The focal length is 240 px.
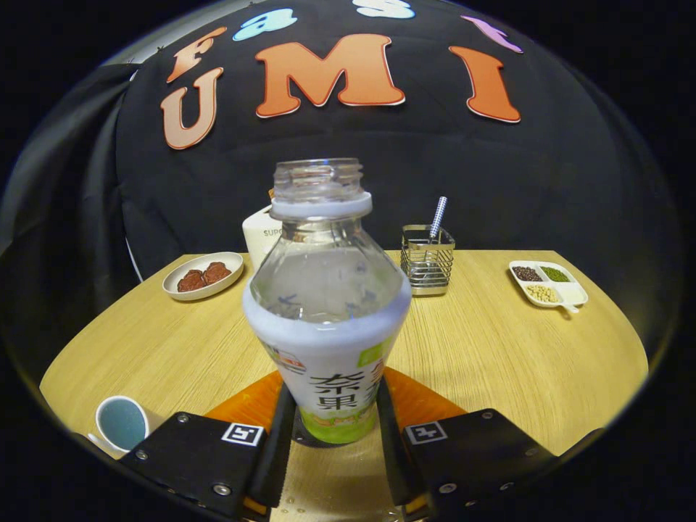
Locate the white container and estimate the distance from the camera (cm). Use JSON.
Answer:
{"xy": [258, 235], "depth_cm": 27.6}

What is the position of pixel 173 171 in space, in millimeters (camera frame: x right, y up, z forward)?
(-578, 356, 585)

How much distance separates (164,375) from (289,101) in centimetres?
66.1

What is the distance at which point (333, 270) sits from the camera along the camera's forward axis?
7.0 cm

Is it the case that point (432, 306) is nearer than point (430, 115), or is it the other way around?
point (432, 306)

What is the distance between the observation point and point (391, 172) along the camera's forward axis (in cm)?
48.2

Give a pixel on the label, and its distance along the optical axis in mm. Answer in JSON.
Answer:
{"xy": [241, 433], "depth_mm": 59}

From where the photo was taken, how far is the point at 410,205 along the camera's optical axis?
511 millimetres

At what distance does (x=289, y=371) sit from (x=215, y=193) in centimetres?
69.8

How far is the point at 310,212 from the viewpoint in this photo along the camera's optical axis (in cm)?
6.7

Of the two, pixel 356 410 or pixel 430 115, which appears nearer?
pixel 356 410

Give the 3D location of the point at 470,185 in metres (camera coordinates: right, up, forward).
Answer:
(0.276, 0.194, 0.458)

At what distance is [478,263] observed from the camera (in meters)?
0.43

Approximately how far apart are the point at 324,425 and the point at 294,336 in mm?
97

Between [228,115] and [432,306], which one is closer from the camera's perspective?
[432,306]

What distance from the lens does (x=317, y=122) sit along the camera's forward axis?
45.2 cm

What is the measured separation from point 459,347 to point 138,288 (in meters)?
0.73

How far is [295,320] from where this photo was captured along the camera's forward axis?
0.07m

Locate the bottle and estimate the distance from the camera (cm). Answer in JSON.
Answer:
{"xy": [328, 290], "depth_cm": 6.8}

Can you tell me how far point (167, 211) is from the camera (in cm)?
67.3
